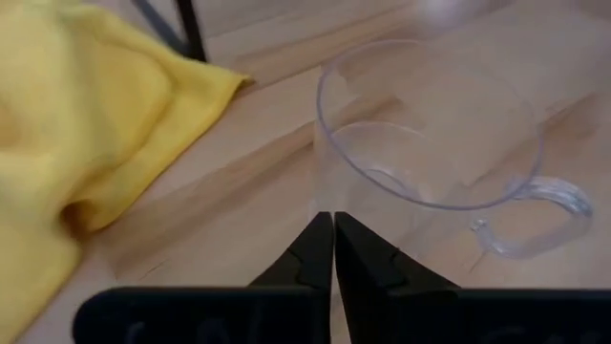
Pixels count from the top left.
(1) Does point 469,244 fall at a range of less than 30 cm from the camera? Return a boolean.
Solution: True
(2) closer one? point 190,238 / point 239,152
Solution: Point 190,238.
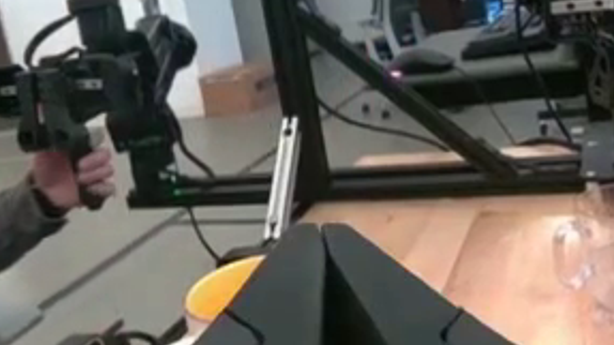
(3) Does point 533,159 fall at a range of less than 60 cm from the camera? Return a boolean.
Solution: False
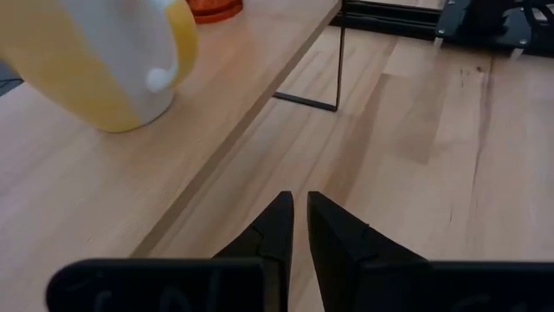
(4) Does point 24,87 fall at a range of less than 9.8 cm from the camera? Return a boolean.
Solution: False
